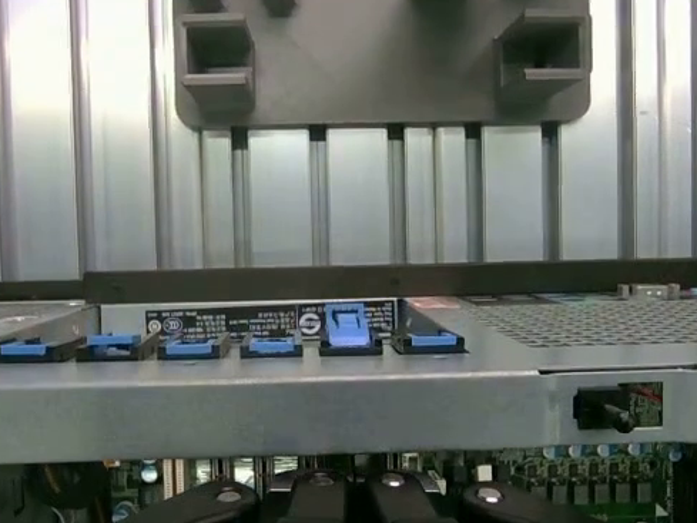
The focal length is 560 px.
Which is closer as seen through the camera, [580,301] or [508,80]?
[580,301]

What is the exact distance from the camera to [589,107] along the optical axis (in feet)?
0.958

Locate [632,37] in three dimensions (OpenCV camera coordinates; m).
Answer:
(0.147, -0.116, 0.296)

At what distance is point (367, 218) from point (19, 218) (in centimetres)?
17.6

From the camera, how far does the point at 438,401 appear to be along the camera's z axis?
0.120 meters

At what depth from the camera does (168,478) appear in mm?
254

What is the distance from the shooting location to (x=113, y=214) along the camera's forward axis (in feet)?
0.911

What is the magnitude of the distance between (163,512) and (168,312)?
0.181m

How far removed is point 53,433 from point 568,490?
0.808ft

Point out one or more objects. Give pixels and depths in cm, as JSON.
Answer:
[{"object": "grey case wall", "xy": [294, 404], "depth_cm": 11.8}, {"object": "blue slot clips", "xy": [348, 328], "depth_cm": 15.1}]

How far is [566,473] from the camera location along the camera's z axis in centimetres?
27.8

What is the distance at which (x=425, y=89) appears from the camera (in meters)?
0.283

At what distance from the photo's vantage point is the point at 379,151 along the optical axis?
0.288 m

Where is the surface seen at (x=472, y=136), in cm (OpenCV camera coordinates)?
(6.3, -6.4, 29.2)

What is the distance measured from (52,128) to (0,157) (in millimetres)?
29

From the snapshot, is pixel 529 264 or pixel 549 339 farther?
pixel 529 264

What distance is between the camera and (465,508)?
9.8cm

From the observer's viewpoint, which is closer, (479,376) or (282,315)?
(479,376)
